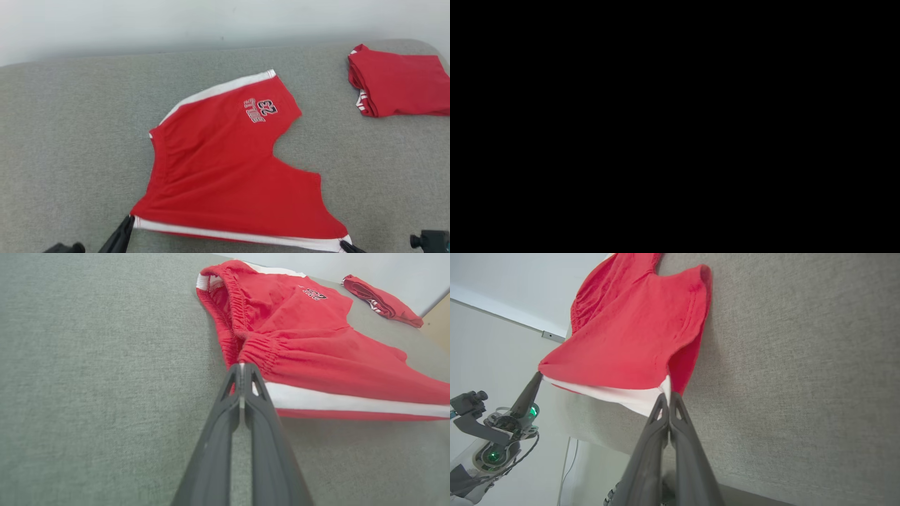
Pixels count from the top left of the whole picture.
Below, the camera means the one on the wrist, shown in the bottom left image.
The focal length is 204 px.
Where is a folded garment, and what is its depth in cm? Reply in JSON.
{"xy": [381, 301], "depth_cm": 48.2}
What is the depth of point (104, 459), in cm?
12.5
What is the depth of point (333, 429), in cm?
20.5
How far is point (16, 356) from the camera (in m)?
0.14
